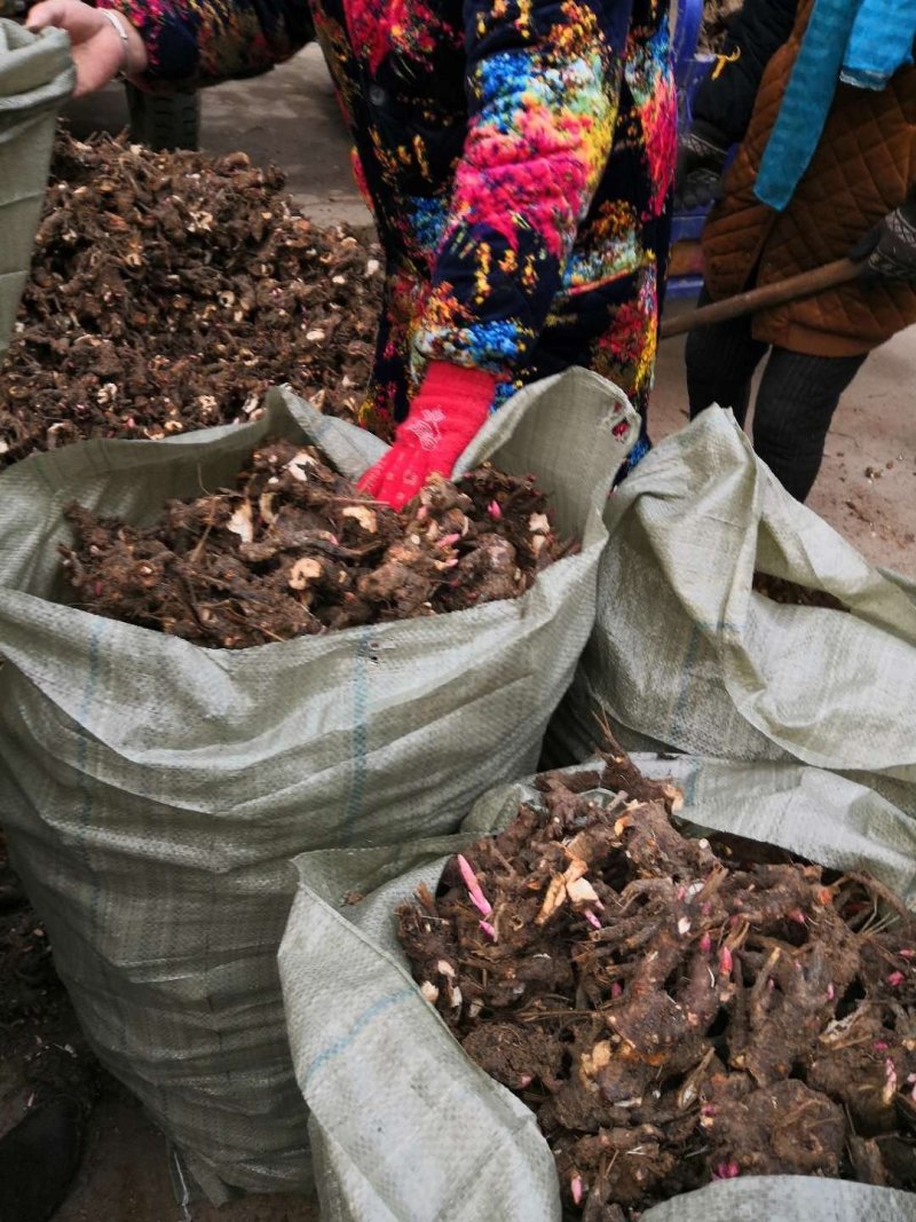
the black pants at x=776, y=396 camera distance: 2.45m
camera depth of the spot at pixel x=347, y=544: 1.49m
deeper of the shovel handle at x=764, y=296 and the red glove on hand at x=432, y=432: the shovel handle
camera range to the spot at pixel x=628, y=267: 1.70m
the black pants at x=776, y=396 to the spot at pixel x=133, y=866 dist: 1.45m
